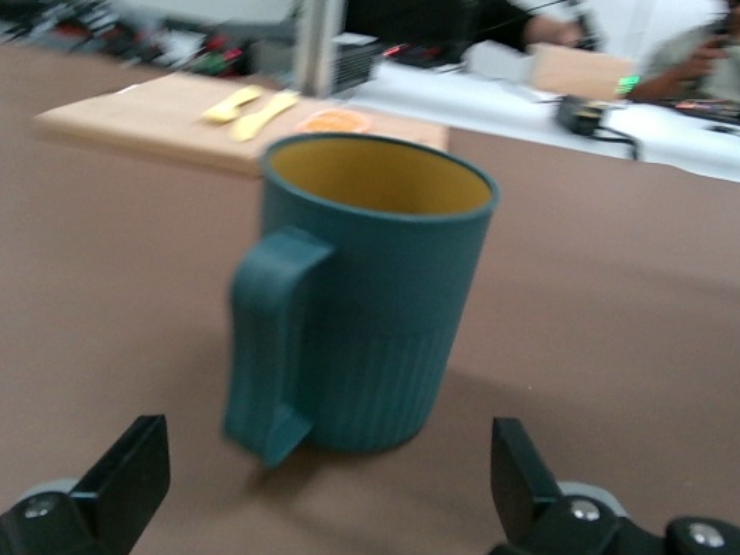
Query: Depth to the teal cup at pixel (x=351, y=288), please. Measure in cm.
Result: 16.7 centimeters
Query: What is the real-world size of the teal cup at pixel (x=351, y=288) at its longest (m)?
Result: 0.120 meters
